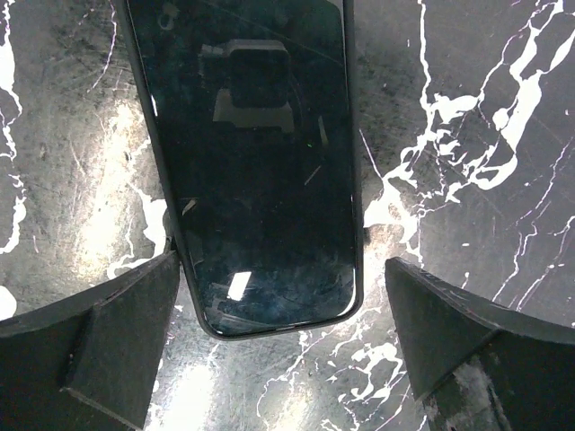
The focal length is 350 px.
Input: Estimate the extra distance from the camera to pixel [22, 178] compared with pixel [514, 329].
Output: 5.9 cm more distance.
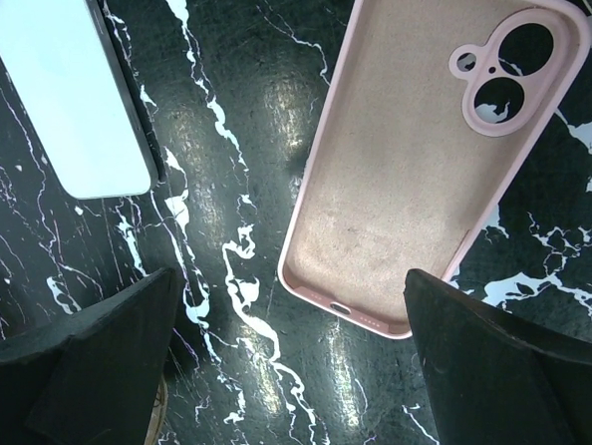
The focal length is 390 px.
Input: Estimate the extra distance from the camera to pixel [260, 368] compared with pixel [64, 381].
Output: 18.4 cm more distance.
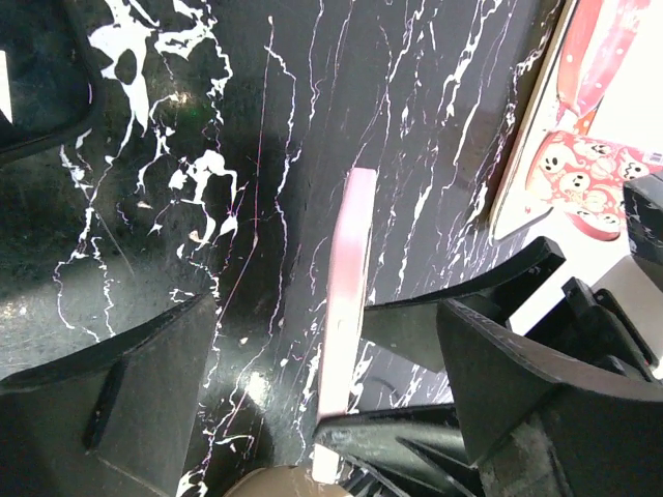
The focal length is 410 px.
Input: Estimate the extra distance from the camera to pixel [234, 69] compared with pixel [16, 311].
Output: 2.1 cm more distance.
